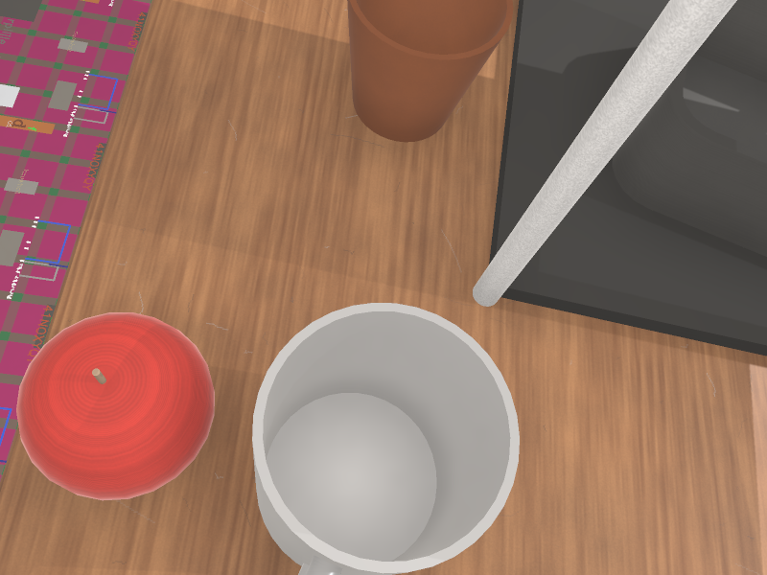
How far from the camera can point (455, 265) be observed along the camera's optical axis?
1.158ft

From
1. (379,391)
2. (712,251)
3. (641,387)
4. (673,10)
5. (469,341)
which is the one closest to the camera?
(673,10)

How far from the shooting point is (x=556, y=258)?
35.0 centimetres

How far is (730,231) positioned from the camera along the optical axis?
0.36 meters

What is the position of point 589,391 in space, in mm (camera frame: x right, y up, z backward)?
(100, -51, -336)

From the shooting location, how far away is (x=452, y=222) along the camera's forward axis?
1.190 feet

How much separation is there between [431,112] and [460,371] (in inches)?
6.38

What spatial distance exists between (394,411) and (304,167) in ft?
0.45

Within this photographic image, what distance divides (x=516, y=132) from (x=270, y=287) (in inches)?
6.27

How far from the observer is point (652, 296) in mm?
350

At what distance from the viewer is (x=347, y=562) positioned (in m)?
0.19

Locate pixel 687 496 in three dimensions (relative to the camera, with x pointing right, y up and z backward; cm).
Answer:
(14.2, -9.8, -32.3)

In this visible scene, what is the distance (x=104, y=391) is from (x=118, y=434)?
0.051 ft

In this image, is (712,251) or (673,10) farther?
(712,251)

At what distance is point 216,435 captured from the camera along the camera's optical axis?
0.986 ft

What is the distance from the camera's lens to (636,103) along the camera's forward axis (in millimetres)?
203

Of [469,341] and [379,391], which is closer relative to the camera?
[469,341]

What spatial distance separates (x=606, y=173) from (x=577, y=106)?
4.5cm

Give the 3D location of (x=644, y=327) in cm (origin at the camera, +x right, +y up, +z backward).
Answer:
(13.4, -2.0, -35.3)

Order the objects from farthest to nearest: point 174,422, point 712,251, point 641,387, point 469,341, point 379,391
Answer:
point 712,251
point 641,387
point 379,391
point 174,422
point 469,341

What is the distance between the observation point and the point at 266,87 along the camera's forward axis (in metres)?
0.38

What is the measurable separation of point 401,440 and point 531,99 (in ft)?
0.68
